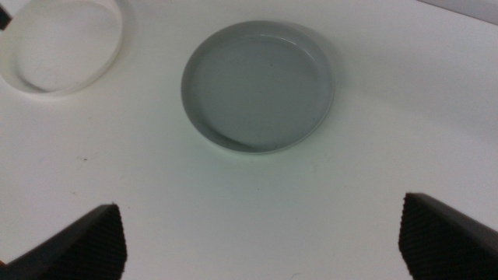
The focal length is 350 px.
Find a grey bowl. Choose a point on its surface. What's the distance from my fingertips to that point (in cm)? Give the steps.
Where the fingertips would meet: pixel (265, 236), depth ≈ 11.9 cm
Grey bowl: pixel (257, 84), depth ≈ 44.8 cm
Forward = object depth - fingertip depth = 44.8 - 11.9 = 32.9 cm
Right of the fingertips ≈ 1.0 cm
Down from the fingertips ≈ -10.5 cm
Total distance = √(forward² + right² + down²) = √(32.9² + 1.0² + (-10.5)²) = 34.5 cm
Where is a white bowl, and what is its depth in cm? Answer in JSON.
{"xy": [57, 43], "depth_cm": 50.4}
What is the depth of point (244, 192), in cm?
40.0
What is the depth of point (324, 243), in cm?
37.2
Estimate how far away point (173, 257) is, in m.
0.379
